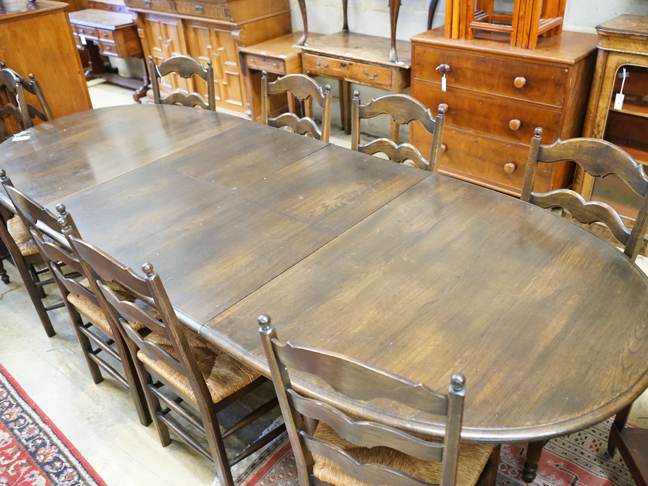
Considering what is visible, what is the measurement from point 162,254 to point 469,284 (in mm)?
916

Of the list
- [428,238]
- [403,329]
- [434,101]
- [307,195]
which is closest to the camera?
[403,329]

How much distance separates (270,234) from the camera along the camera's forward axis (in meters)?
1.66

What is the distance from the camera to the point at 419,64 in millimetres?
2960

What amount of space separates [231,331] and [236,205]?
0.66 m

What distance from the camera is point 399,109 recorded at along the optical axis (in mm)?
2102

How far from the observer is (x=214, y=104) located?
291 centimetres

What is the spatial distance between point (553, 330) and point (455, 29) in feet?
6.77

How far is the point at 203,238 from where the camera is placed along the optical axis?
1665 mm

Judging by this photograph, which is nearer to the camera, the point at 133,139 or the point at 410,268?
the point at 410,268

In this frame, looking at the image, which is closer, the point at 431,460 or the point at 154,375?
the point at 431,460

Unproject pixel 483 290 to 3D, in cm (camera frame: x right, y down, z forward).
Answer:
(42, 12, 136)

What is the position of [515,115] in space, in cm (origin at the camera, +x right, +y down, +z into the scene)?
(101, -67, 272)

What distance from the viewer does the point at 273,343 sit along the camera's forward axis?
3.27ft

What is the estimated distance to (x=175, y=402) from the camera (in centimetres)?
172

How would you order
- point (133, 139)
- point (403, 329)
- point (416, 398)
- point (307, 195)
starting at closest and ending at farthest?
point (416, 398) → point (403, 329) → point (307, 195) → point (133, 139)

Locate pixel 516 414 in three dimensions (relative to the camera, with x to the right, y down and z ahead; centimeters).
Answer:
(38, 34, 103)

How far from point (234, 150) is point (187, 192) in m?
0.40

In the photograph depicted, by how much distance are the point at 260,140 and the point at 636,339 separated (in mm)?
1660

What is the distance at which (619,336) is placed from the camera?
1198 mm

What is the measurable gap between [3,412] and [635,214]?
121 inches

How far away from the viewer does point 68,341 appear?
240 centimetres

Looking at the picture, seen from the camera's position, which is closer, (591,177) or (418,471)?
(418,471)
